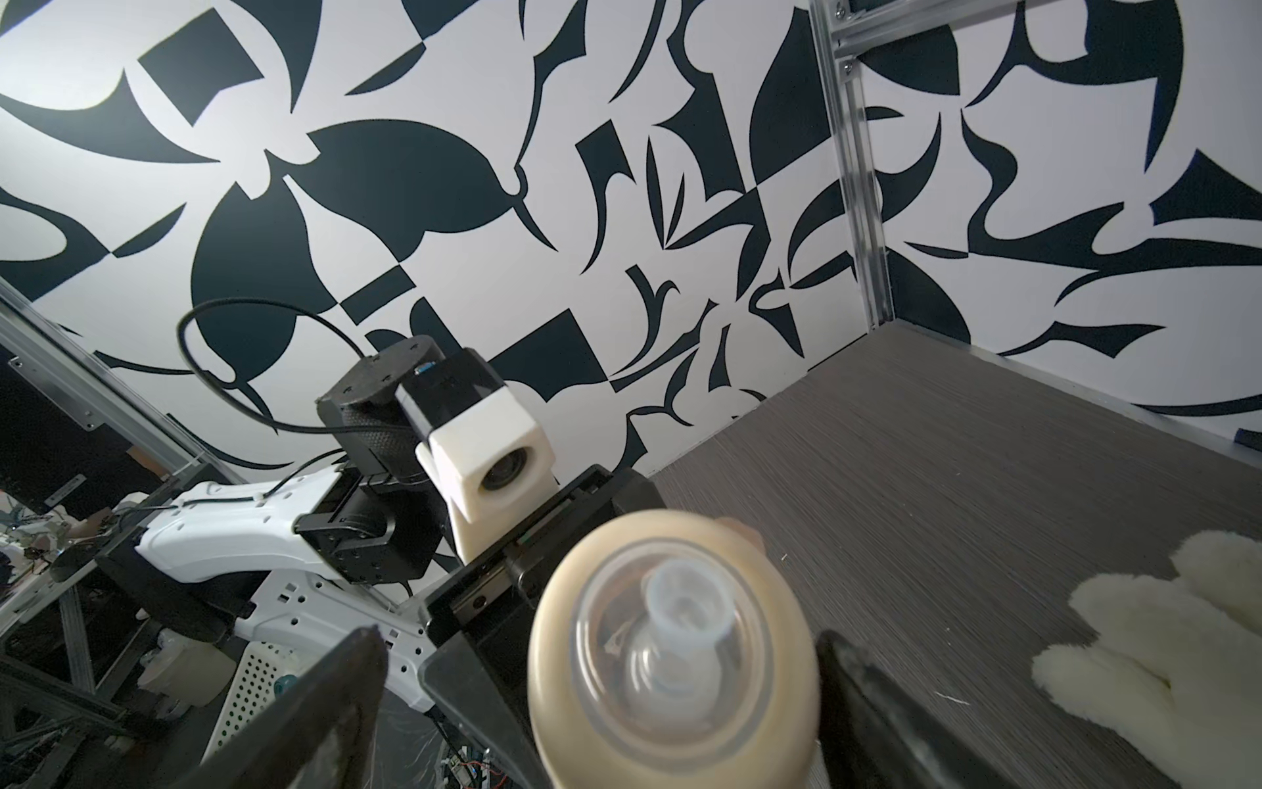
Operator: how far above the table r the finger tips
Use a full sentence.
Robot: The fingertips are 16.1 inches off the table.
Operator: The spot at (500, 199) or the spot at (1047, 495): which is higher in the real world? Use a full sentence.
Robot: Of the spot at (500, 199) and the spot at (1047, 495), the spot at (500, 199) is higher.
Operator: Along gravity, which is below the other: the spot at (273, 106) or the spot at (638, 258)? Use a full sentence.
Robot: The one that's lower is the spot at (638, 258).
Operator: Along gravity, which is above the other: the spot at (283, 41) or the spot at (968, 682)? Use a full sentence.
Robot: The one that's higher is the spot at (283, 41).
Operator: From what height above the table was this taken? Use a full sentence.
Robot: The camera is 19.4 inches above the table.
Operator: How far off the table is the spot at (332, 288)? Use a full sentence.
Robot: Measured up from the table, the spot at (332, 288) is at 18.5 inches.
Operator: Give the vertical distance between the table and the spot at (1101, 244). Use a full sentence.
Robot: Relative to the table, the height of the spot at (1101, 244) is 5.8 inches.
